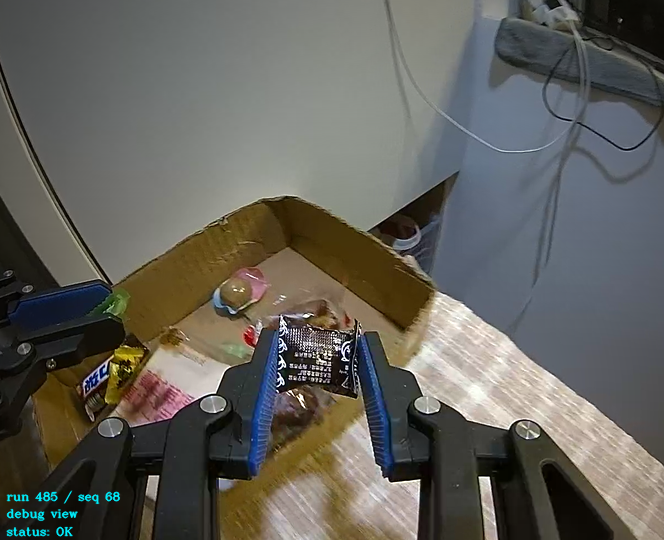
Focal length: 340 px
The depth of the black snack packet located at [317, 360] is 4.7 inches.
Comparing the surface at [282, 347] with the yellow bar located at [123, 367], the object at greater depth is the yellow bar located at [123, 367].
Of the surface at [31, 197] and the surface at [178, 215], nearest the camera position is the surface at [31, 197].
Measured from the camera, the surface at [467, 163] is 24.5 inches away.
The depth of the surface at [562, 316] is 23.3 inches.
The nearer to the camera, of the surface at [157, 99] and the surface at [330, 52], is the surface at [157, 99].
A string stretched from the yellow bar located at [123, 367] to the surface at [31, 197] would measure 6.0 inches.
